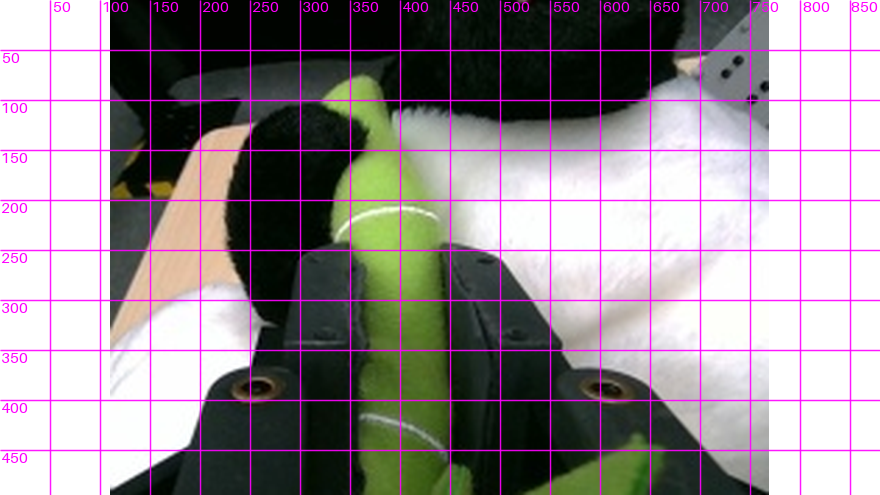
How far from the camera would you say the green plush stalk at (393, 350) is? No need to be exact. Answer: 96 millimetres
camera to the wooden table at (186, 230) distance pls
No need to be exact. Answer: 543 millimetres
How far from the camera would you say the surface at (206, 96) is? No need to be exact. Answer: 1685 millimetres
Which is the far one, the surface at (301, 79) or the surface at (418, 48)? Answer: the surface at (301, 79)
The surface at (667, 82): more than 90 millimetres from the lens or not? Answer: yes
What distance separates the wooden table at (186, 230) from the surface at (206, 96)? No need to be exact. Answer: 1293 millimetres
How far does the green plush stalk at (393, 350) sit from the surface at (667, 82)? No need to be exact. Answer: 108 millimetres
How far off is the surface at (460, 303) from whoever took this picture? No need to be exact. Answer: 94 millimetres
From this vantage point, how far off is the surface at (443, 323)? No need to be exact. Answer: 104 millimetres
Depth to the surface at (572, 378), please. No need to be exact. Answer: 76 millimetres
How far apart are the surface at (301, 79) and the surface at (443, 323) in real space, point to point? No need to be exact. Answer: 1617 millimetres
